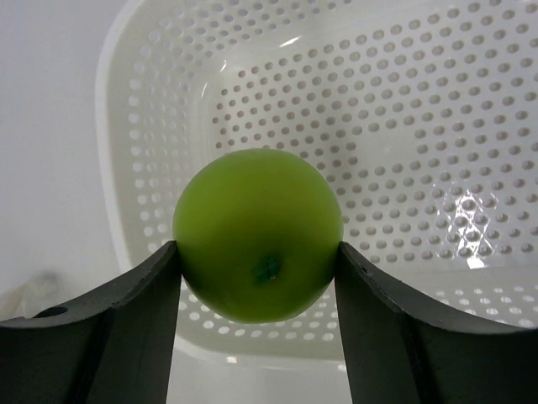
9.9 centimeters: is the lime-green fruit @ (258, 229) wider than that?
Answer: Nope
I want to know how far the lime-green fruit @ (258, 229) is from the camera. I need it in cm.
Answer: 11.8 centimeters
